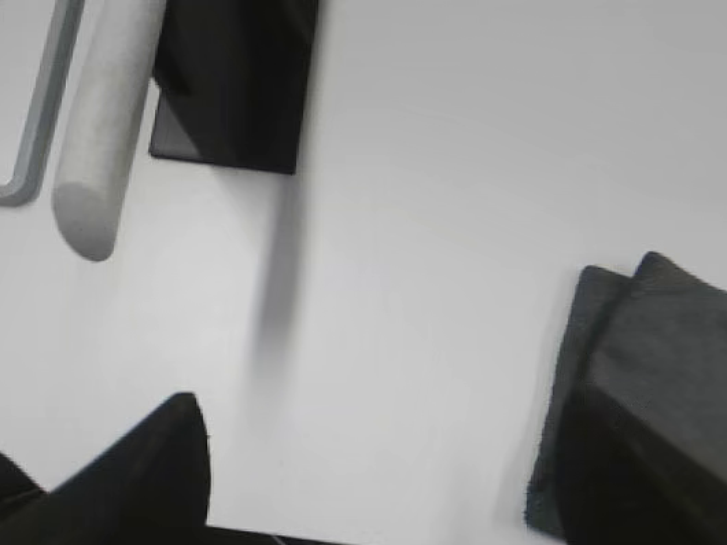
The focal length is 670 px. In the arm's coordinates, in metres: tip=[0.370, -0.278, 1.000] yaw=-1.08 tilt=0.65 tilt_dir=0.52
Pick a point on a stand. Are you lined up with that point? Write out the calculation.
Stand: at (232, 83)
Where the gripper would land, going straight down: (388, 452)
Error right in the image ≈ -0.076 m
Error up in the image ≈ 0.179 m
Image right, in the arm's axes = (cos(yaw), sin(yaw)) = (cos(-1.08), sin(-1.08)) = (0.471, -0.882)
Image up, in the arm's axes = (-sin(yaw), cos(yaw)) = (0.882, 0.471)
Move = error right · image right + error up · image up = -0.076 · (0.471, -0.882) + 0.179 · (0.882, 0.471) = (0.122, 0.151) m
Target = tip + move = (0.370, -0.278) + (0.122, 0.151) = (0.492, -0.127) m
Length of the move = √(0.122² + 0.151²) = 0.194 m
Lined up (within 0.02 m)? 0.194 ≥ 0.02, so no
